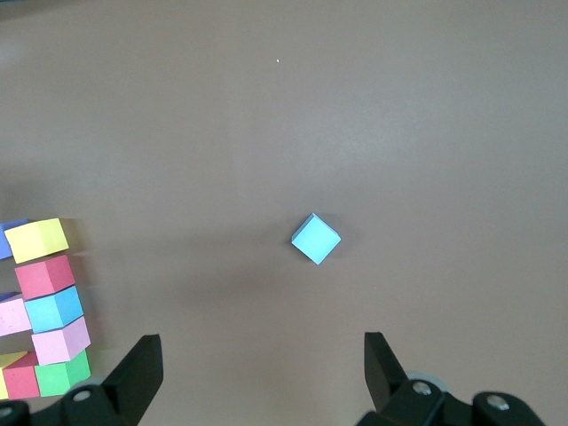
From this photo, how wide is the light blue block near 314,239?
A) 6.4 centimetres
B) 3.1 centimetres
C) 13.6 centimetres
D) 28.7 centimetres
A
